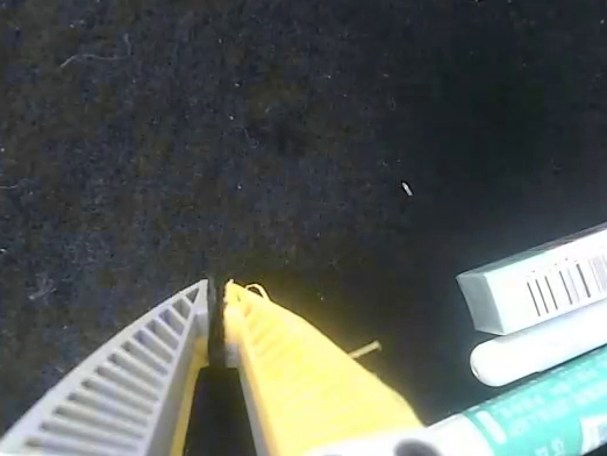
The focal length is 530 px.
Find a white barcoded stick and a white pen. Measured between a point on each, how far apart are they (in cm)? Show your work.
White barcoded stick: pixel (562, 278), depth ≈ 14.7 cm
White pen: pixel (545, 348), depth ≈ 14.9 cm
Gap across the image ≈ 2.0 cm
Depth gap = 14.9 - 14.7 = 0.2 cm
Total distance = √(gap across the image² + depth gap²) = √(2.0² + 0.2²) = 2.0 cm
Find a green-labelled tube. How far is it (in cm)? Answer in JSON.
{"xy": [562, 412], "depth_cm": 13.8}
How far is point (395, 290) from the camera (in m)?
0.155
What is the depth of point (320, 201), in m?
0.156
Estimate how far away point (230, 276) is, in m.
0.152
